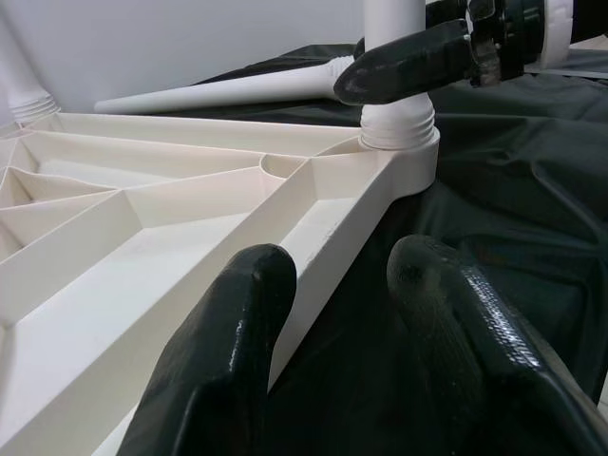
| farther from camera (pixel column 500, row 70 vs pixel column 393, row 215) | Pixel column 393, row 215. |
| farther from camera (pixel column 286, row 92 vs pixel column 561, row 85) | Pixel column 286, row 92. |
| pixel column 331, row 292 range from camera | 17.4 centimetres. |
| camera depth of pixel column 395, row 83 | 19.8 centimetres. |
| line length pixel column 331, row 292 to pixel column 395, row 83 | 11.5 centimetres. |
